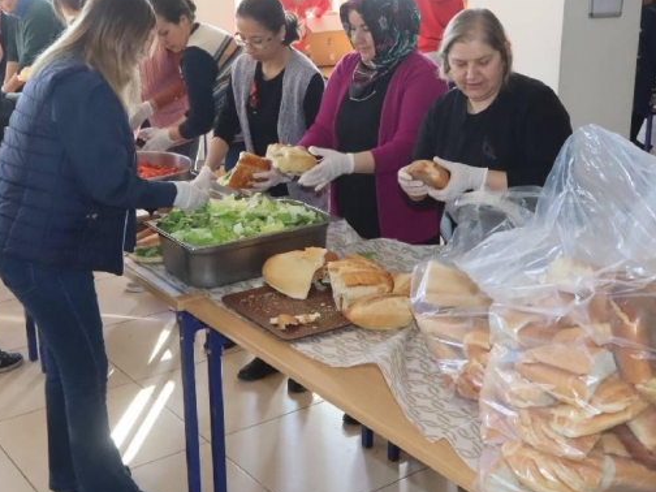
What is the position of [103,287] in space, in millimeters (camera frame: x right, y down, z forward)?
(-1041, 190, 4083)

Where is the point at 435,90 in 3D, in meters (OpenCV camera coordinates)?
(0.32, -0.46, 2.61)

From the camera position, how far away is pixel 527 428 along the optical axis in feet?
4.02

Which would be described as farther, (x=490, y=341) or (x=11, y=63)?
(x=11, y=63)

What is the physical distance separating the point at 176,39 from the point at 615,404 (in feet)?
8.34

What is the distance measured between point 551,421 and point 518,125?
1.18 m

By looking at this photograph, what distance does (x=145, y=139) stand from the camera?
3444mm

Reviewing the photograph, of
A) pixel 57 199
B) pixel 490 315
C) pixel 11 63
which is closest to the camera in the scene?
pixel 490 315

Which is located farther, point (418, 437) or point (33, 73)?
point (33, 73)

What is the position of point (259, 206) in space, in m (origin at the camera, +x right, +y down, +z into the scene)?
(-0.18, -0.10, 2.31)

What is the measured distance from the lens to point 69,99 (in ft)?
6.08

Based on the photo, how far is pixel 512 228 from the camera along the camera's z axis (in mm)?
1718

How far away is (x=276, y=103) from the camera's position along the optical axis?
9.87ft

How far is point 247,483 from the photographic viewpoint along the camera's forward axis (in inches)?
99.1

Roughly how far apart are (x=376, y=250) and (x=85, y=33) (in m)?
0.89

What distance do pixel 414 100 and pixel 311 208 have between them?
0.51 metres

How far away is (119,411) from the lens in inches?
116

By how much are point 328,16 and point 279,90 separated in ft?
10.4

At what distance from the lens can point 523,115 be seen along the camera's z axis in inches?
87.5

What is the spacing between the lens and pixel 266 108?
303 centimetres

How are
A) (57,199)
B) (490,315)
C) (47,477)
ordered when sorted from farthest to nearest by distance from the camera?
(47,477)
(57,199)
(490,315)

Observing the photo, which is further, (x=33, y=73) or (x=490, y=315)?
(x=33, y=73)

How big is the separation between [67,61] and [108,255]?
1.47 feet
